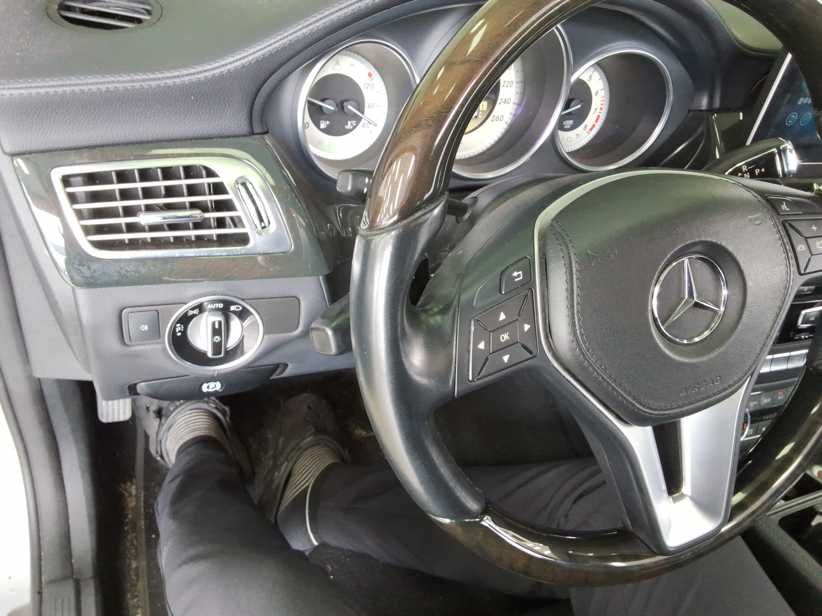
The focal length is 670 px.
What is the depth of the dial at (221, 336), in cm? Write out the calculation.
Endpoints: (168, 332), (263, 332)
Actual span: about 7.3 cm
Apparent span = 263 - 168 = 95 px
Depth = focal length * actual span / apparent span = 670 * 7.3 / 95 = 51.5 cm
